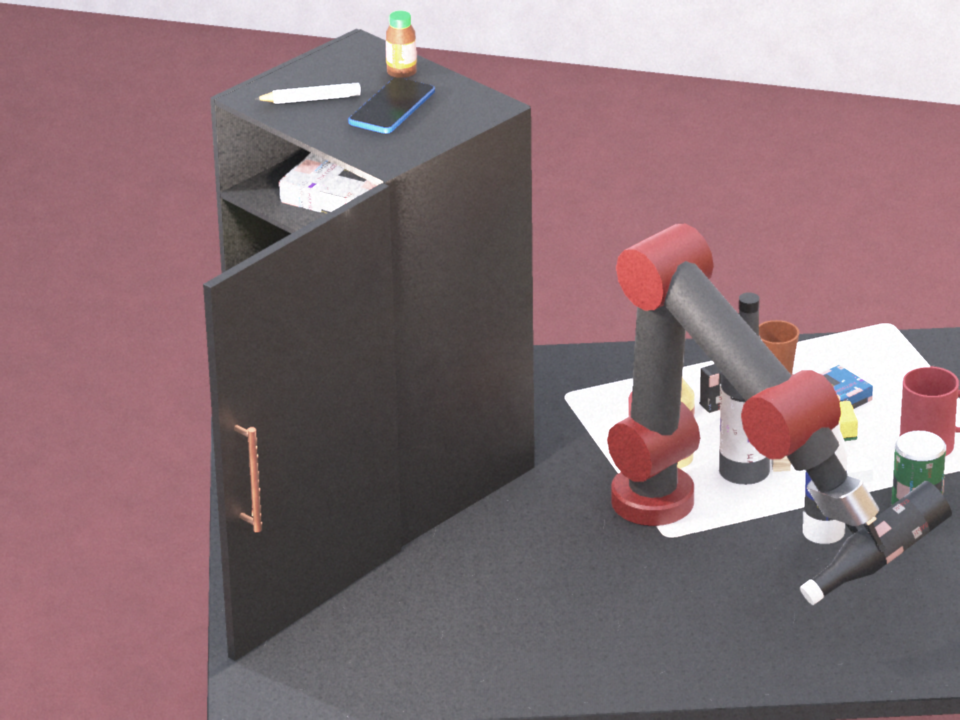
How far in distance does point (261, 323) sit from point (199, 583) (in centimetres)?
166.1

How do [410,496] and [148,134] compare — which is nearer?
[410,496]

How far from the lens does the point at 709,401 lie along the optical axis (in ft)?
18.059

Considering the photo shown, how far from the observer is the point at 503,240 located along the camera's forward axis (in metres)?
5.141

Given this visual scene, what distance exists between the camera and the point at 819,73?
7846mm

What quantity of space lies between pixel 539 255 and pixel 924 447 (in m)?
2.156

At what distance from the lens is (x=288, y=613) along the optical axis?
16.625ft

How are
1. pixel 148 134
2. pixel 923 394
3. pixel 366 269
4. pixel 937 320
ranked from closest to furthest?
pixel 366 269, pixel 923 394, pixel 937 320, pixel 148 134

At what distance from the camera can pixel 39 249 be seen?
289.40 inches

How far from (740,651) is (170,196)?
2799 millimetres

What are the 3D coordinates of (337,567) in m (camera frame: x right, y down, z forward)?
(-0.201, 0.293, 5.118)

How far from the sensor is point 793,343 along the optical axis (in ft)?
18.087

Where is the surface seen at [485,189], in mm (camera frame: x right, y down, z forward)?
(8, -238, 5068)

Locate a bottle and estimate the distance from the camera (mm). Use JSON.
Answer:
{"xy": [891, 533], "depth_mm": 4952}

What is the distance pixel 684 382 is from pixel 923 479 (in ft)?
1.254

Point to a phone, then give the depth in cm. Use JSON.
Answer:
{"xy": [391, 105], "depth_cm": 506.9}

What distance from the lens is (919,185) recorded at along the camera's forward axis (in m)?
7.512

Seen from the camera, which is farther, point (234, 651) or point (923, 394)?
point (923, 394)

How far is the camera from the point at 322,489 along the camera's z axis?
5.025 metres
